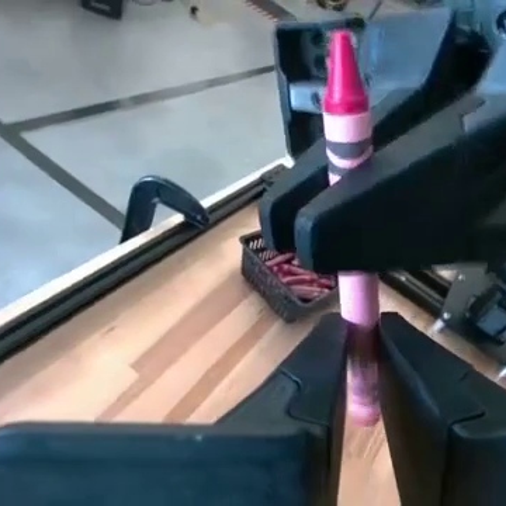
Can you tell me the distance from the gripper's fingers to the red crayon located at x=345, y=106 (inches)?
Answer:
~2.1 in
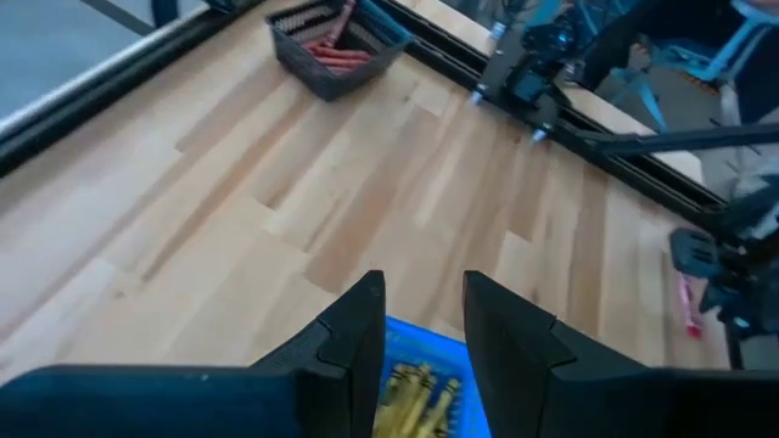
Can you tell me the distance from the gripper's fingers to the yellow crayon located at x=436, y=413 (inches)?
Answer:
~9.6 in
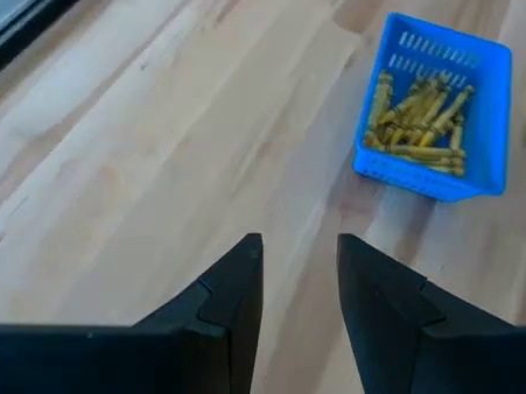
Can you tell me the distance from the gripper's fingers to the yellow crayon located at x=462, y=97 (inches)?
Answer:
~12.6 in
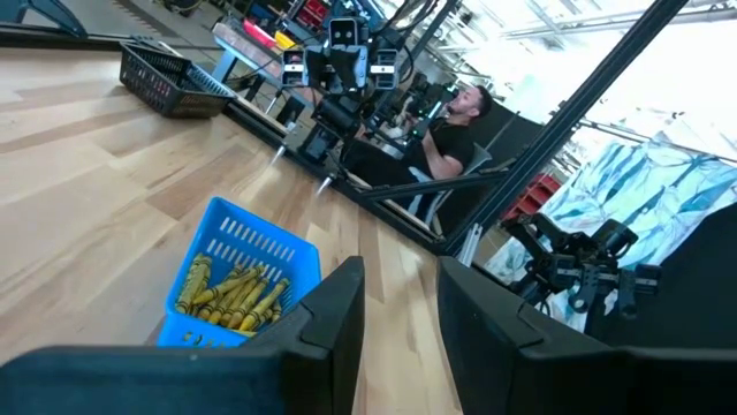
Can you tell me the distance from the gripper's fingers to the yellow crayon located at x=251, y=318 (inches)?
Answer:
~9.3 in
